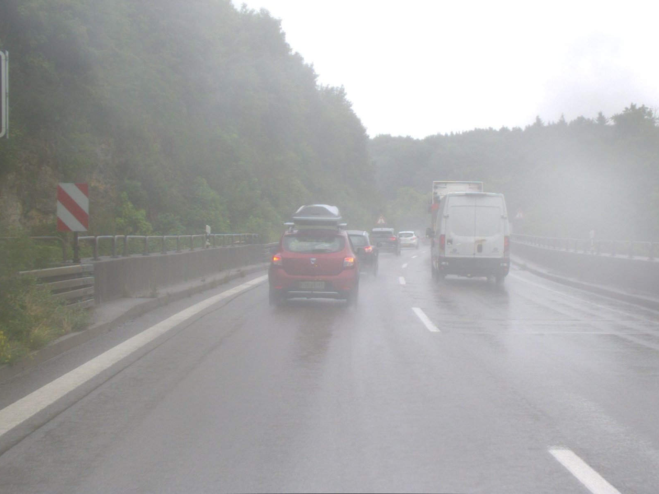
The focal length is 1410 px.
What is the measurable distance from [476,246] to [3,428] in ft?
92.4

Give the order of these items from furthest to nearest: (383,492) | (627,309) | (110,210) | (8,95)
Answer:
(110,210), (627,309), (8,95), (383,492)

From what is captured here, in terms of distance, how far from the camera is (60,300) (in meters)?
18.0

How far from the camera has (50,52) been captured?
17.9 meters

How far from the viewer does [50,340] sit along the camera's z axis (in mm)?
15571

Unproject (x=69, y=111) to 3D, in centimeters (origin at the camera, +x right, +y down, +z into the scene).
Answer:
(-330, -171, 1791)

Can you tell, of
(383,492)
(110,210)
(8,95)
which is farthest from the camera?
(110,210)

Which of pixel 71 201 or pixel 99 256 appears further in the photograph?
pixel 71 201

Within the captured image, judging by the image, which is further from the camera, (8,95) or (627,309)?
(627,309)

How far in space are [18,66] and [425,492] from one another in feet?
35.5

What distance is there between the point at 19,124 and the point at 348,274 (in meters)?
9.64

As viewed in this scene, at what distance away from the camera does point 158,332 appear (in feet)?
65.0

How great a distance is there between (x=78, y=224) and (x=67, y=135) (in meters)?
4.41

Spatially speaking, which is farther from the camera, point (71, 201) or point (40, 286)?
point (71, 201)

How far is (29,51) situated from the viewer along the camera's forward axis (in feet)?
58.1

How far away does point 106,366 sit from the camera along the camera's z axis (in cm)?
1786

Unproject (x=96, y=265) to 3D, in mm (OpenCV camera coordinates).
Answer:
(-2971, 239, 17978)

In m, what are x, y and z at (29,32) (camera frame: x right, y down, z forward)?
(-3.77, -2.67, 17.72)

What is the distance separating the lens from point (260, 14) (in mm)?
17992

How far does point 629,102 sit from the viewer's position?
20.0 metres

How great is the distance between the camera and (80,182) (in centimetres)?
2204

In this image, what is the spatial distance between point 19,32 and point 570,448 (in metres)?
10.4

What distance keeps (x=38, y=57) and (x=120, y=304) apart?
10.7ft
